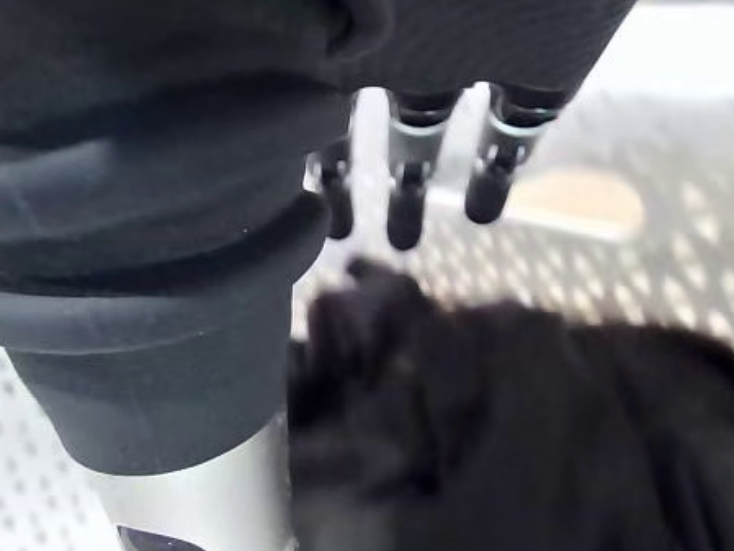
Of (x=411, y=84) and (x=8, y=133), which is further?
(x=411, y=84)

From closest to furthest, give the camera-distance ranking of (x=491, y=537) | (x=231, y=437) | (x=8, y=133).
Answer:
1. (x=8, y=133)
2. (x=231, y=437)
3. (x=491, y=537)

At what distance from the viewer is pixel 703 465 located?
151 millimetres

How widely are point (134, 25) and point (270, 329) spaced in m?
0.038

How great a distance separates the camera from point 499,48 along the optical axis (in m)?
0.070

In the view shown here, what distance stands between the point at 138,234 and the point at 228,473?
38 mm

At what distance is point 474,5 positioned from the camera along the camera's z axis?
6.3 cm

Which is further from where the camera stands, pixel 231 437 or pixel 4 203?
pixel 231 437

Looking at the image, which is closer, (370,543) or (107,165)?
(107,165)

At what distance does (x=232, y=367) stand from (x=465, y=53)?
0.178 feet

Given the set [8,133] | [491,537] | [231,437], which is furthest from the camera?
[491,537]

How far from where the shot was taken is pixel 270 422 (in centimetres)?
7.4

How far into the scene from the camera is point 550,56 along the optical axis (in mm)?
74

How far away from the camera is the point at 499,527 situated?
15.3 centimetres

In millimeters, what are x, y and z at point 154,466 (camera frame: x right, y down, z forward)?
(-30, 27, 70)

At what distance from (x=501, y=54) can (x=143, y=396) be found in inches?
2.69

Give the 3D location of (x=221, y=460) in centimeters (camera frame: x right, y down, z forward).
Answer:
(-2.1, 2.6, 7.1)

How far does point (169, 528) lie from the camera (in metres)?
0.078

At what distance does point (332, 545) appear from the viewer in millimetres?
158

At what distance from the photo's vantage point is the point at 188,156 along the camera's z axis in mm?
50

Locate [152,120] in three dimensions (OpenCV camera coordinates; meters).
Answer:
(-0.020, -0.014, 0.047)

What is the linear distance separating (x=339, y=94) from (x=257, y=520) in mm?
69

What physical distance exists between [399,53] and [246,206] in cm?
3.0
